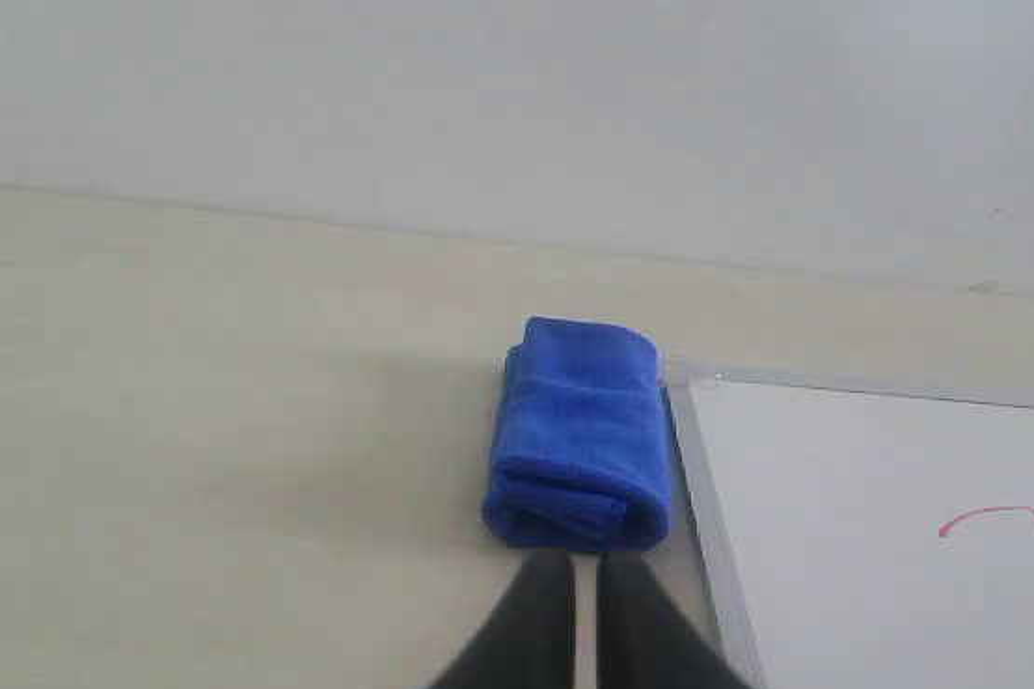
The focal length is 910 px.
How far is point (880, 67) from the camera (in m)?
0.596
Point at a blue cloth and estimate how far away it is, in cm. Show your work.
Position in the image: (578, 457)
Endpoints: (493, 429), (669, 448)
Span in the image = sqrt((669 - 493)^2 + (448 - 429)^2) = 177 px
True span: about 8.3 cm
Distance = focal length * true span / span in the image = 910 * 8.3 / 177 = 42.7 cm
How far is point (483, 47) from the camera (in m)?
0.579
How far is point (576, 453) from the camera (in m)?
0.397
